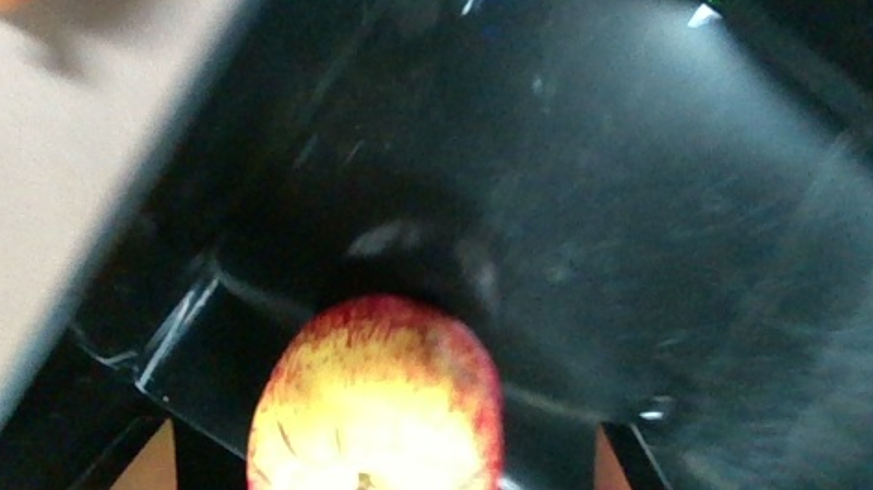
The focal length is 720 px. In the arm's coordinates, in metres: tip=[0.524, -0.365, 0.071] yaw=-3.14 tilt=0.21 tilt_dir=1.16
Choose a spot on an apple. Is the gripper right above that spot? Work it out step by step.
Apple: pixel (374, 441)
Where the gripper would land: (389, 439)
Gap right in the picture: about -0.003 m
Gap up in the picture: about 0.000 m
Picture right, in the arm's axes = (cos(yaw), sin(yaw)) = (cos(-3.14), sin(-3.14)) = (-1.000, -0.002)
Picture up, in the arm's axes = (-sin(yaw), cos(yaw)) = (0.002, -1.000)
Move = gap right * picture right + gap up * picture up = -0.003 * (-1.000, -0.002) + 0.000 * (0.002, -1.000) = (0.003, 0.000) m
Target = tip + move = (0.524, -0.365) + (0.003, 0.000) = (0.527, -0.365) m
Distance to move = sqrt(0.003^2 + 0.000^2) = 0.003 m
Lined up (within 0.02 m)? 0.003 < 0.02, so yes
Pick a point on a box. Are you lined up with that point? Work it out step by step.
Box: pixel (666, 202)
Where the gripper would land: (389, 439)
Gap right in the picture: about 0.077 m
Gap up in the picture: about 0.041 m
Picture right, in the arm's axes = (cos(yaw), sin(yaw)) = (cos(-3.14), sin(-3.14)) = (-1.000, -0.002)
Picture up, in the arm's axes = (-sin(yaw), cos(yaw)) = (0.002, -1.000)
Move = gap right * picture right + gap up * picture up = 0.077 * (-1.000, -0.002) + 0.041 * (0.002, -1.000) = (-0.077, -0.041) m
Target = tip + move = (0.524, -0.365) + (-0.077, -0.041) = (0.447, -0.406) m
Distance to move = sqrt((-0.077)^2 + (-0.041)^2) = 0.087 m
Lined up (within 0.02 m)? 0.087 >= 0.02, so no
